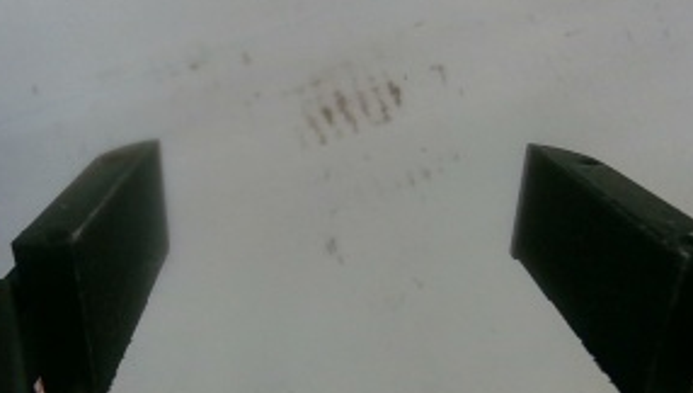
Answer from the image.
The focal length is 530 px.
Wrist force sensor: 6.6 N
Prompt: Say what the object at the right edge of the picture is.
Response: It is one of the gripper's fingers.

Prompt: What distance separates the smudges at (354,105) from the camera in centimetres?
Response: 33

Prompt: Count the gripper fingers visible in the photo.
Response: There are two gripper fingers.

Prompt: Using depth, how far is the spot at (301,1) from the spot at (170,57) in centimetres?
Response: 9

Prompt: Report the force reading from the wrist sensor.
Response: 6.6 N

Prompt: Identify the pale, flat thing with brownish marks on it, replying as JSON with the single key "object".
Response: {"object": "white surface"}

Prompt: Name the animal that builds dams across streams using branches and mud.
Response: The beaver

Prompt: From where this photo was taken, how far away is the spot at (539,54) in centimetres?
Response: 35

